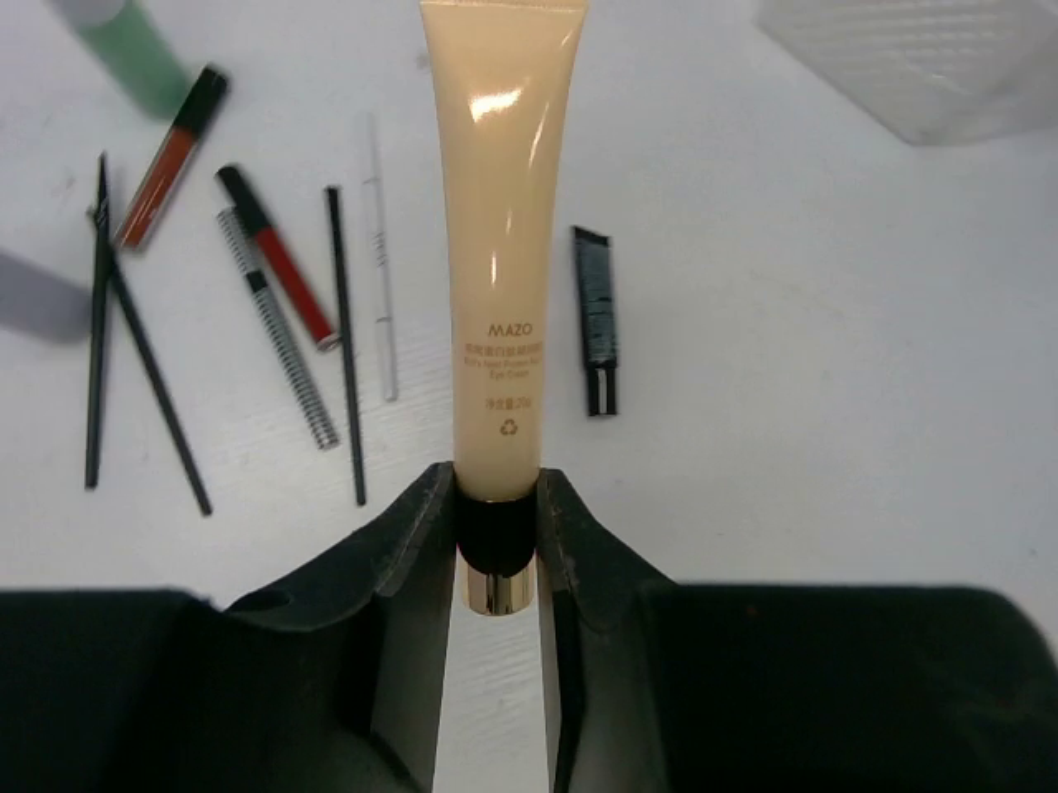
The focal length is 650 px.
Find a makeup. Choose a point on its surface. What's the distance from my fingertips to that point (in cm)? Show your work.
Where the fingertips would meet: at (498, 480), depth ≈ 14.9 cm
Makeup: at (192, 119), depth ≈ 31.6 cm
Forward = object depth - fingertip depth = 31.6 - 14.9 = 16.7 cm
Right of the fingertips ≈ -15.8 cm
Down from the fingertips ≈ -15.9 cm
Total distance = √(forward² + right² + down²) = √(16.7² + (-15.8)² + (-15.9)²) = 28.0 cm
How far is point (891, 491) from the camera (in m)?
0.342
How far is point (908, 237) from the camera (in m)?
0.362
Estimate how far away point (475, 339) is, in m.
0.121
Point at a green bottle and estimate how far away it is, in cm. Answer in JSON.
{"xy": [116, 28], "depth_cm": 26.4}
